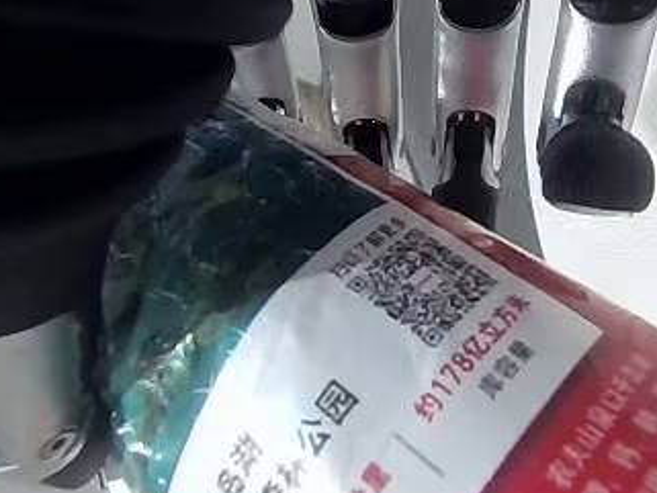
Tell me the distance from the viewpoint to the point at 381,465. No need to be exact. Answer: 6 cm.
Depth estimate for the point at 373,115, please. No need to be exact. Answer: 15 cm.
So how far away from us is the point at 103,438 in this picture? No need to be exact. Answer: 10 cm.
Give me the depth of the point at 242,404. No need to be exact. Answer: 7 cm.
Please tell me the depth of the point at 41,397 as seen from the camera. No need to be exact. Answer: 8 cm.
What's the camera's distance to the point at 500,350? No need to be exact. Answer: 7 cm.
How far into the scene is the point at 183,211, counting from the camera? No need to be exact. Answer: 9 cm.
